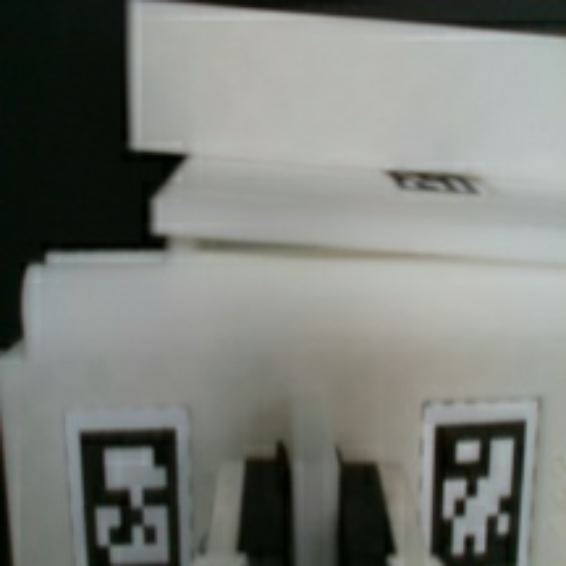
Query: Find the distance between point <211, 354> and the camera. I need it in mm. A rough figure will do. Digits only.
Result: 78
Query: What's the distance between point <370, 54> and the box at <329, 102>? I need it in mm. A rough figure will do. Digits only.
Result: 12
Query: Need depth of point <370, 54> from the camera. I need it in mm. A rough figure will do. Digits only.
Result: 98
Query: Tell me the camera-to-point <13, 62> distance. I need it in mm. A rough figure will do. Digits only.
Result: 124
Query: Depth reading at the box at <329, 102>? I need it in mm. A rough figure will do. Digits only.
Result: 100
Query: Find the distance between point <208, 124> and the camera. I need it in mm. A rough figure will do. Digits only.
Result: 100
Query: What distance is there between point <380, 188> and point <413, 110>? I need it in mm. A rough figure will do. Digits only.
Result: 16
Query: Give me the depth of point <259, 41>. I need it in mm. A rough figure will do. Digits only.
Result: 97
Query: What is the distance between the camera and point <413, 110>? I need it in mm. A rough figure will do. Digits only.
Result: 101
